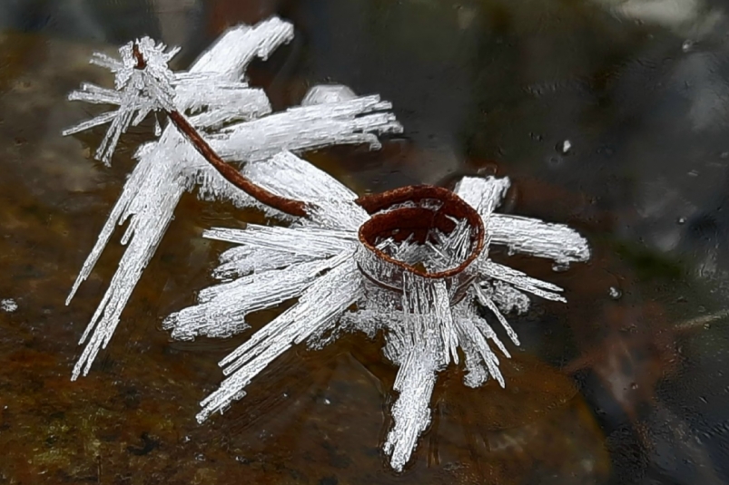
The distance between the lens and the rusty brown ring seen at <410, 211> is 0.16 metres.
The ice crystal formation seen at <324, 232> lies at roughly 0.17 metres from the camera.
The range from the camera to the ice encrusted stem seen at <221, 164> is 0.17 metres.
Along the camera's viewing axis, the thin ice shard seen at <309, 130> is 0.19 metres out.
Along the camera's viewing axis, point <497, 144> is 0.19 metres out.
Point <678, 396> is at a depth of 0.16 metres.
